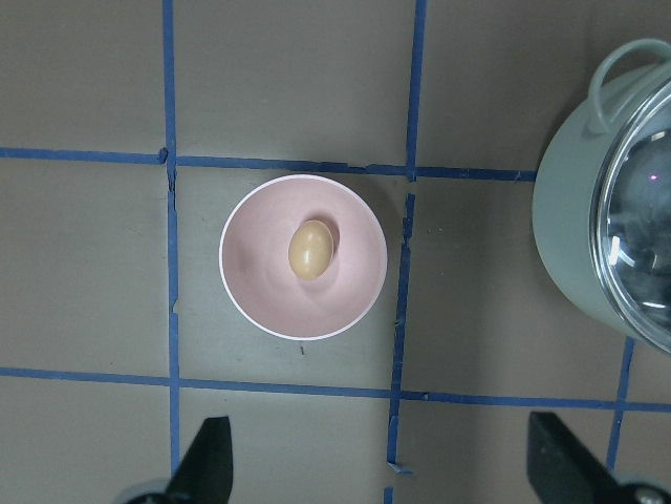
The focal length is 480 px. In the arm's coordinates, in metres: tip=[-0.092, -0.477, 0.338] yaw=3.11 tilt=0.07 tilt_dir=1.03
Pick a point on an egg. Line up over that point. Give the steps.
Egg: at (310, 247)
Where the gripper would land: (362, 258)
Error right in the image: about -0.049 m
Error up in the image: about 0.012 m
Image right, in the arm's axes = (cos(yaw), sin(yaw)) = (cos(3.11), sin(3.11)) = (-1.000, 0.032)
Image up, in the arm's axes = (-sin(yaw), cos(yaw)) = (-0.032, -1.000)
Move = error right * image right + error up * image up = -0.049 * (-1.000, 0.032) + 0.012 * (-0.032, -1.000) = (0.049, -0.014) m
New position = tip + move = (-0.092, -0.477) + (0.049, -0.014) = (-0.043, -0.491) m
Length of the move = sqrt(0.049^2 + (-0.014)^2) = 0.051 m
Lined up before the move (within 0.02 m)? 0.051 >= 0.02, so no
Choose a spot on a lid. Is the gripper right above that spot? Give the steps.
Lid: at (632, 198)
Where the gripper would land: (362, 258)
Error right in the image: about 0.244 m
Error up in the image: about 0.056 m
Image right, in the arm's axes = (cos(yaw), sin(yaw)) = (cos(3.11), sin(3.11)) = (-1.000, 0.032)
Image up, in the arm's axes = (-sin(yaw), cos(yaw)) = (-0.032, -1.000)
Move = error right * image right + error up * image up = 0.244 * (-1.000, 0.032) + 0.056 * (-0.032, -1.000) = (-0.246, -0.048) m
New position = tip + move = (-0.092, -0.477) + (-0.246, -0.048) = (-0.338, -0.525) m
Length of the move = sqrt((-0.246)^2 + (-0.048)^2) = 0.251 m
Lined up (within 0.02 m)? 0.251 >= 0.02, so no
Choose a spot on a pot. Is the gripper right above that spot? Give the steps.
Pot: at (602, 191)
Where the gripper would land: (362, 258)
Error right in the image: about 0.174 m
Error up in the image: about 0.067 m
Image right, in the arm's axes = (cos(yaw), sin(yaw)) = (cos(3.11), sin(3.11)) = (-1.000, 0.032)
Image up, in the arm's axes = (-sin(yaw), cos(yaw)) = (-0.032, -1.000)
Move = error right * image right + error up * image up = 0.174 * (-1.000, 0.032) + 0.067 * (-0.032, -1.000) = (-0.176, -0.061) m
New position = tip + move = (-0.092, -0.477) + (-0.176, -0.061) = (-0.268, -0.538) m
Length of the move = sqrt((-0.176)^2 + (-0.061)^2) = 0.186 m
Lined up (within 0.02 m)? 0.186 >= 0.02, so no
